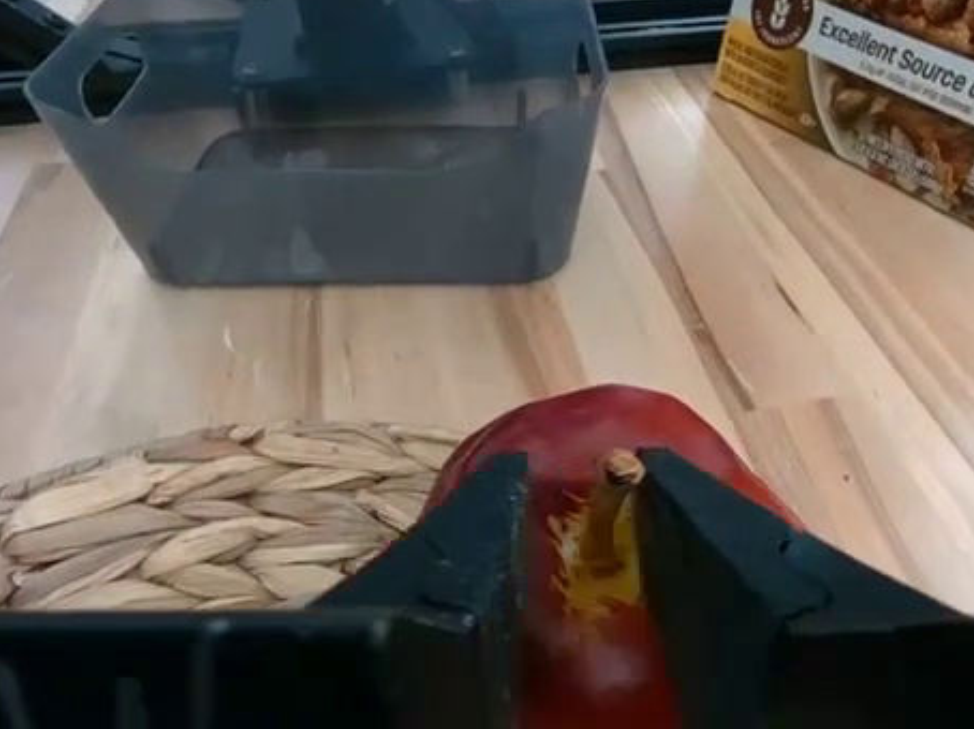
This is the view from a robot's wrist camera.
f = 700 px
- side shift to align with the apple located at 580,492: 2 millimetres left
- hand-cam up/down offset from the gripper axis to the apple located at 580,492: 2 millimetres down
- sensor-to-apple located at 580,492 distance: 106 millimetres
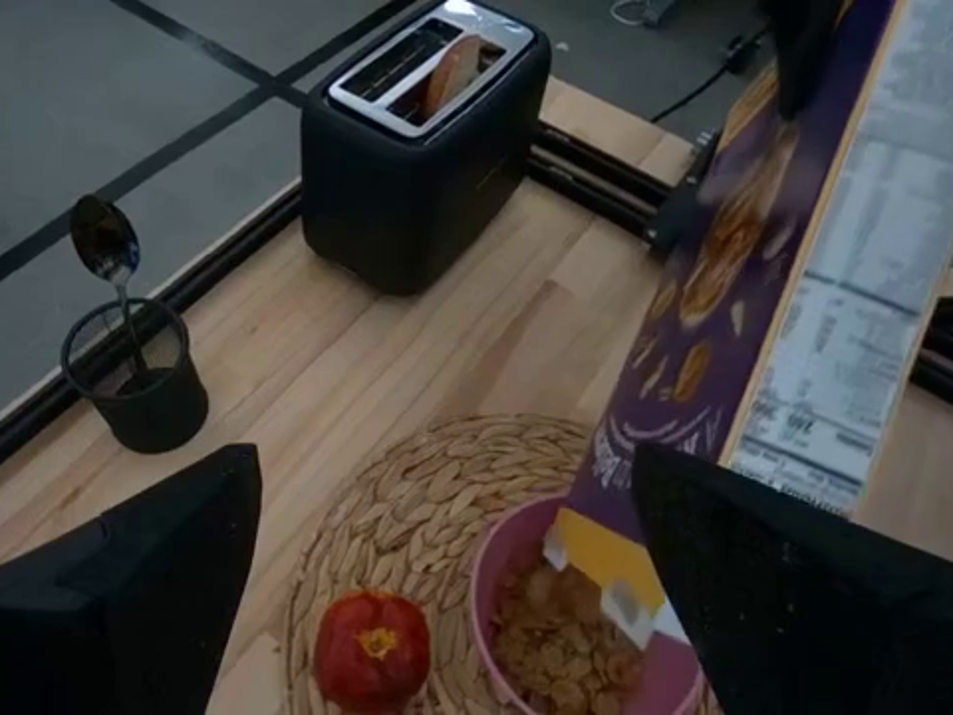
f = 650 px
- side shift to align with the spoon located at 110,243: 216 millimetres left
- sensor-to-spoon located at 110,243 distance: 453 millimetres
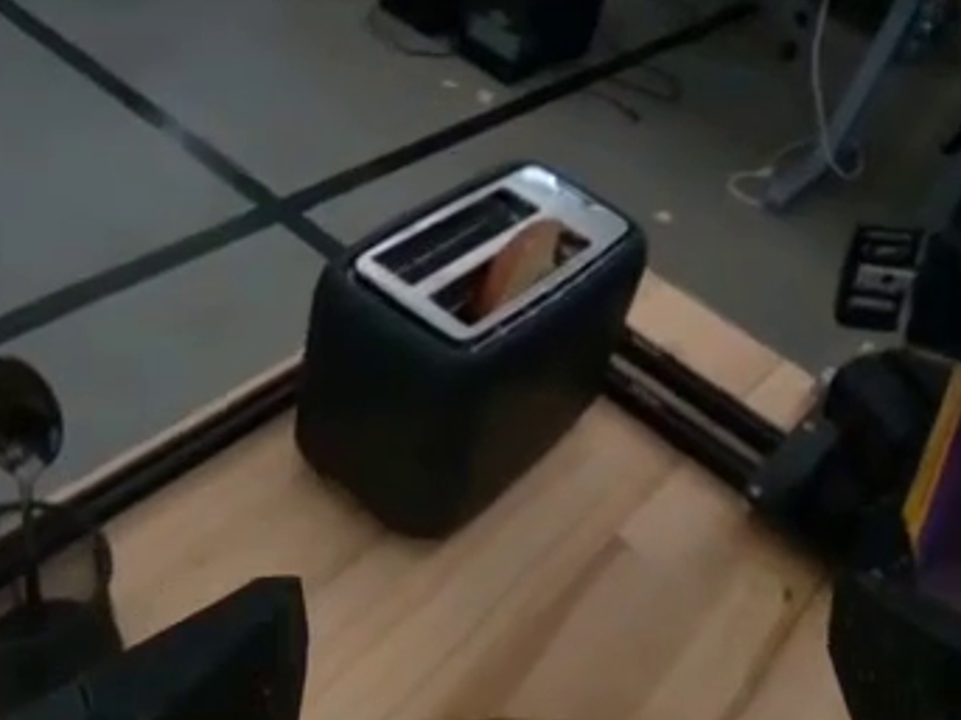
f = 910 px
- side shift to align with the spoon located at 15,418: 253 millimetres left
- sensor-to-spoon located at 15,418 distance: 448 millimetres
